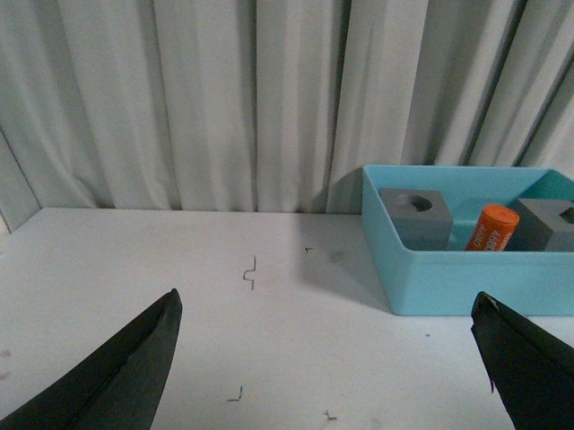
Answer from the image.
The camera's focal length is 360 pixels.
To bring the tool in line with the box at column 425, row 282, nudge it right.
